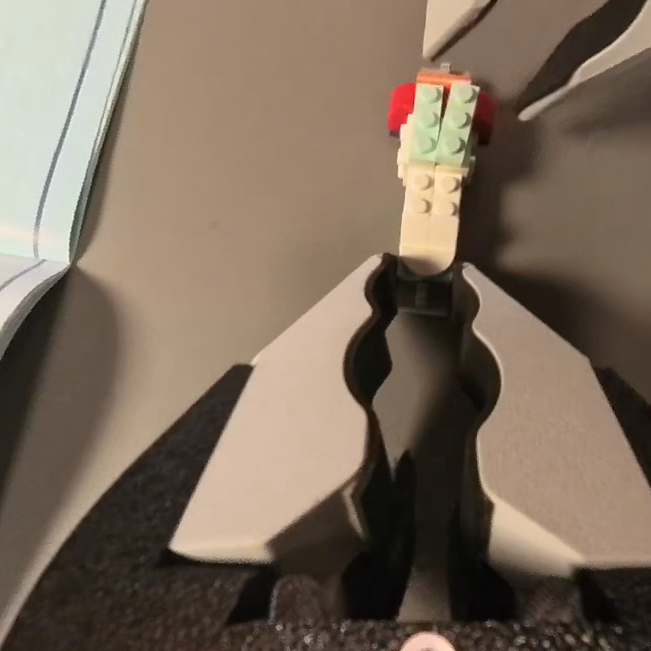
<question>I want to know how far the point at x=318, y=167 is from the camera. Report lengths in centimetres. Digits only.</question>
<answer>16.0</answer>
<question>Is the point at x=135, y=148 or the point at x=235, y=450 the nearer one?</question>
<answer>point at x=235, y=450</answer>
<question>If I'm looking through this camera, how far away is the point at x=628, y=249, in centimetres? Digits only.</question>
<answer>15.0</answer>
